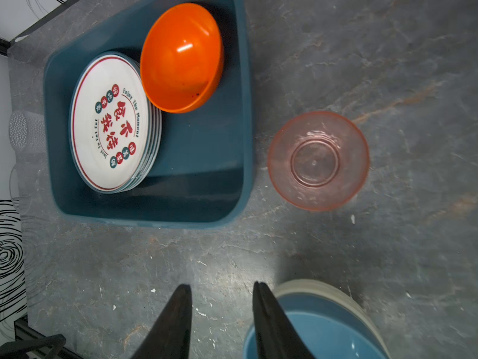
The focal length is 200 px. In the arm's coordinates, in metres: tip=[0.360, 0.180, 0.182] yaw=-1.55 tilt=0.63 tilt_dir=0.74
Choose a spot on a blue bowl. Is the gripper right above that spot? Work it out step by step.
Blue bowl: pixel (310, 317)
Going straight down, the gripper lands at: (279, 220)
Gap right in the image ~ 0.037 m
Gap up in the image ~ -0.051 m
Image right, in the arm's axes = (cos(yaw), sin(yaw)) = (cos(-1.55), sin(-1.55)) = (0.021, -1.000)
Image up, in the arm's axes = (-sin(yaw), cos(yaw)) = (1.000, 0.021)
Move = gap right * image right + gap up * image up = 0.037 * (0.021, -1.000) + (-0.051) * (1.000, 0.021) = (-0.050, -0.038) m
Goal = tip + move = (0.360, 0.180) + (-0.050, -0.038) = (0.310, 0.142) m
Length of the move = sqrt((-0.050)**2 + (-0.038)**2) = 0.063 m
Lined up (within 0.02 m)? 0.063 >= 0.02, so no
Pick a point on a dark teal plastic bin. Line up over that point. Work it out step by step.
Dark teal plastic bin: pixel (194, 190)
Going straight down, the gripper lands at: (279, 220)
Gap right in the image ~ -0.119 m
Gap up in the image ~ 0.032 m
Image right, in the arm's axes = (cos(yaw), sin(yaw)) = (cos(-1.55), sin(-1.55)) = (0.021, -1.000)
Image up, in the arm's axes = (-sin(yaw), cos(yaw)) = (1.000, 0.021)
Move = gap right * image right + gap up * image up = -0.119 * (0.021, -1.000) + 0.032 * (1.000, 0.021) = (0.030, 0.120) m
Goal = tip + move = (0.360, 0.180) + (0.030, 0.120) = (0.390, 0.300) m
Length of the move = sqrt(0.030**2 + 0.120**2) = 0.124 m
Lined up before moving (within 0.02 m)? 0.124 >= 0.02, so no
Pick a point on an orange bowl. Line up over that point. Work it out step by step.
Orange bowl: pixel (182, 51)
Going straight down, the gripper lands at: (279, 220)
Gap right in the image ~ -0.112 m
Gap up in the image ~ 0.201 m
Image right, in the arm's axes = (cos(yaw), sin(yaw)) = (cos(-1.55), sin(-1.55)) = (0.021, -1.000)
Image up, in the arm's axes = (-sin(yaw), cos(yaw)) = (1.000, 0.021)
Move = gap right * image right + gap up * image up = -0.112 * (0.021, -1.000) + 0.201 * (1.000, 0.021) = (0.199, 0.116) m
Goal = tip + move = (0.360, 0.180) + (0.199, 0.116) = (0.559, 0.296) m
Length of the move = sqrt(0.199**2 + 0.116**2) = 0.230 m
Lined up before moving (within 0.02 m)? 0.230 >= 0.02, so no
